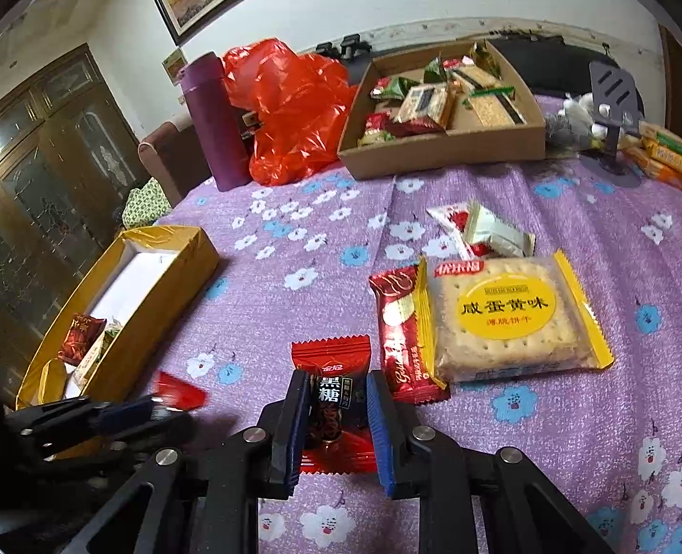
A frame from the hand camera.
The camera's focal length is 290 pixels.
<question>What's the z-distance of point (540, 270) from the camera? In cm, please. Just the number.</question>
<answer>13.5</answer>
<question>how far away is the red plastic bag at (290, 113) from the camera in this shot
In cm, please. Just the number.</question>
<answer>32.5</answer>
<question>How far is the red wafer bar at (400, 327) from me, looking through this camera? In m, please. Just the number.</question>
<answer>0.155</answer>
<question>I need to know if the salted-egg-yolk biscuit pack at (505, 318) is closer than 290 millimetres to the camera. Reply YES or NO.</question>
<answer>YES</answer>
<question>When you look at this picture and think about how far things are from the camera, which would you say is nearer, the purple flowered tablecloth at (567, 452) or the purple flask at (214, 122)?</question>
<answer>purple flowered tablecloth</answer>
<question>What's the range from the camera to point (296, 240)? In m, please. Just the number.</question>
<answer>0.258</answer>
